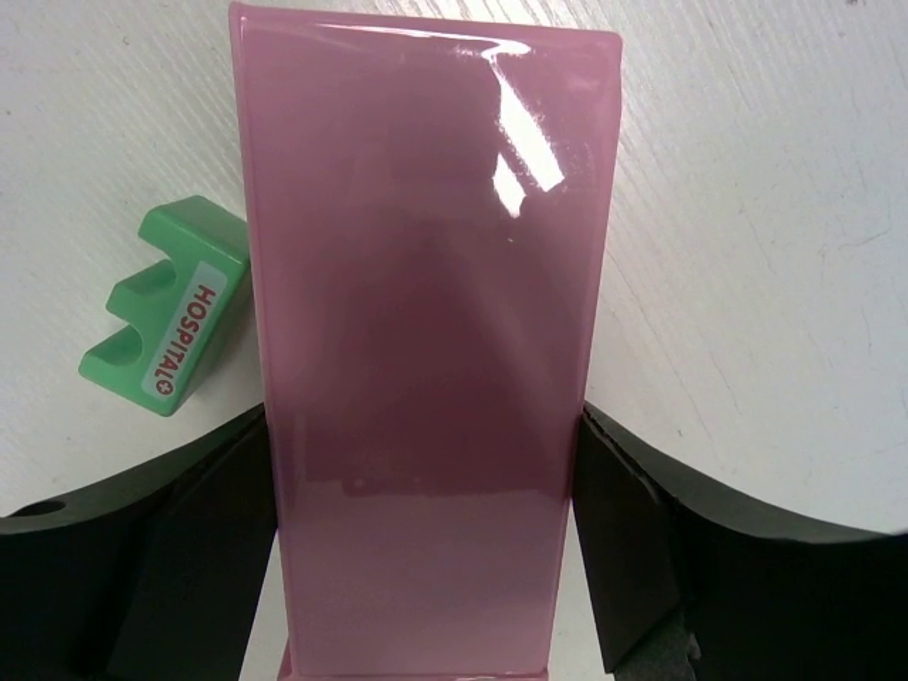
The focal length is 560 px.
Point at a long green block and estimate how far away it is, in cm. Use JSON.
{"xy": [180, 305], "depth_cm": 15.8}
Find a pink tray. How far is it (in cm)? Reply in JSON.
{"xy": [430, 159], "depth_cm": 10.2}
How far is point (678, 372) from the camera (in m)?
0.203
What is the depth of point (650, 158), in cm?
17.5
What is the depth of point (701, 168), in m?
0.176
